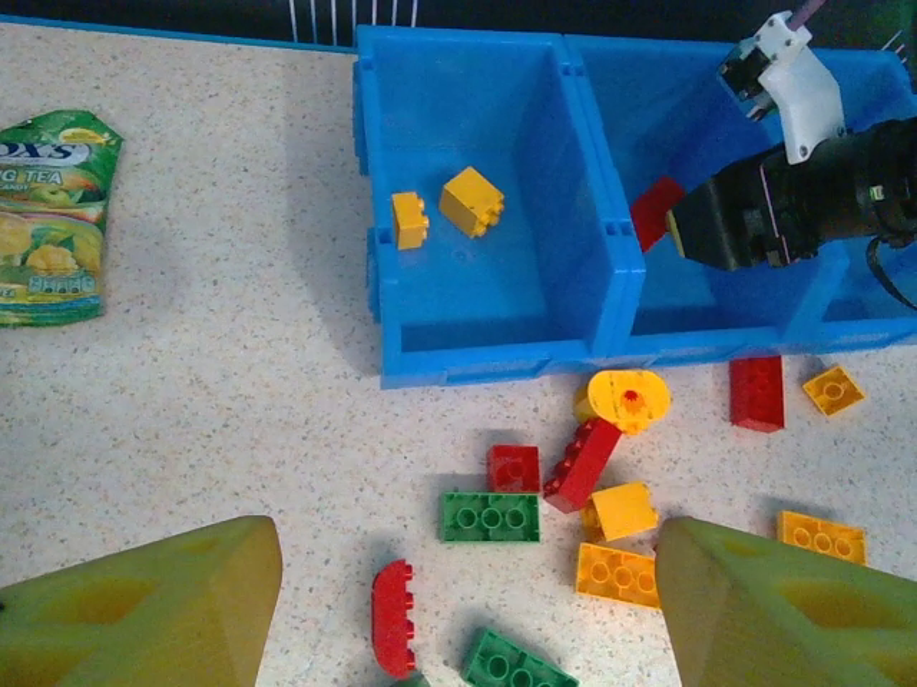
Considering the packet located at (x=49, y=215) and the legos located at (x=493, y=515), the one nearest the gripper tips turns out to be the legos.
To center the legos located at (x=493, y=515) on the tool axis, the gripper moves 1.8 cm to the right and 19.6 cm down.
